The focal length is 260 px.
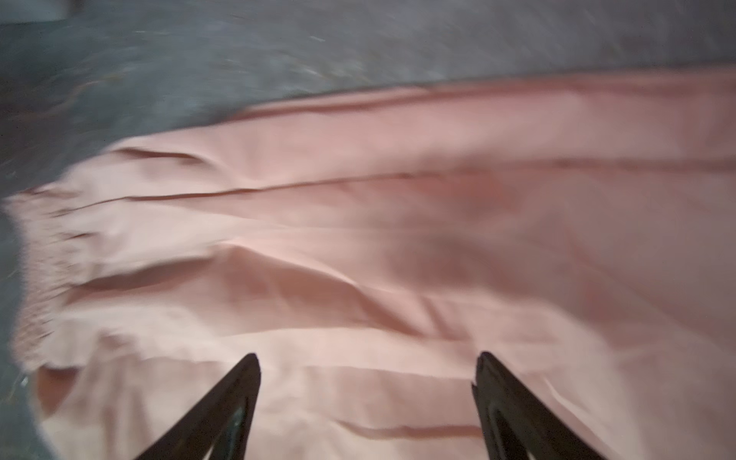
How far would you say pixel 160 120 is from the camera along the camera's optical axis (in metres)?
0.25

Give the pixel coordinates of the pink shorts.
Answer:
(398, 239)

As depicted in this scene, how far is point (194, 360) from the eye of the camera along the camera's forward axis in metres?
0.17

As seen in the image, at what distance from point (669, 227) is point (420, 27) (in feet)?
0.67

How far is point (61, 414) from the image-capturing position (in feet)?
0.50

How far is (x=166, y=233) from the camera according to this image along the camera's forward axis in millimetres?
172

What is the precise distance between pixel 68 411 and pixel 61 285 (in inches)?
3.09

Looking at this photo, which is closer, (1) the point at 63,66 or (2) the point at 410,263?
(2) the point at 410,263

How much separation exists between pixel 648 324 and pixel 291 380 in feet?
0.72

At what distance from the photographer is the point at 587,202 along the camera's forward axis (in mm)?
162

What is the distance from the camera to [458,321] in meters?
0.17

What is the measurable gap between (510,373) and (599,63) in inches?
7.82

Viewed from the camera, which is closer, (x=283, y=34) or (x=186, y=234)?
(x=186, y=234)

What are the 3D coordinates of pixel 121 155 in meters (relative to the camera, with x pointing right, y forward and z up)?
(-0.144, 0.154, 0.038)

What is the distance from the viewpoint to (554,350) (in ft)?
0.53

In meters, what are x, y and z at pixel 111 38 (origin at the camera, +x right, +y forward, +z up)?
(-0.267, 0.274, 0.183)

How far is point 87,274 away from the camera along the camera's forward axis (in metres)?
0.18

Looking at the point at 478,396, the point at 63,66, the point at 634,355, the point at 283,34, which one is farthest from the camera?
the point at 63,66
